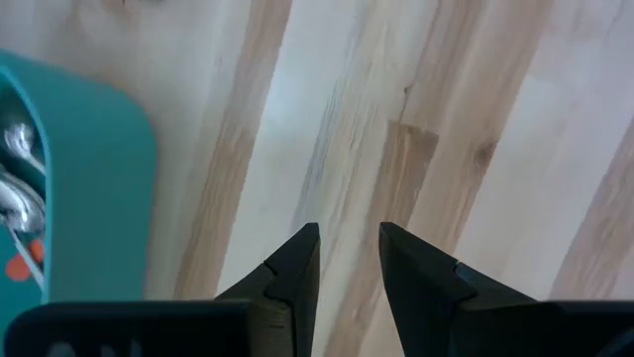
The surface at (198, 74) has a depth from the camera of 23.3 cm.
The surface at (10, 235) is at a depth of 24.9 cm.
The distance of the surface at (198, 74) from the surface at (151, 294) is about 18.2 cm.
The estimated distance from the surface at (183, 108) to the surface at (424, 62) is 17.9 cm.
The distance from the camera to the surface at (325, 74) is 23.2 cm.
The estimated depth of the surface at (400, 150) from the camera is 24.1 cm.
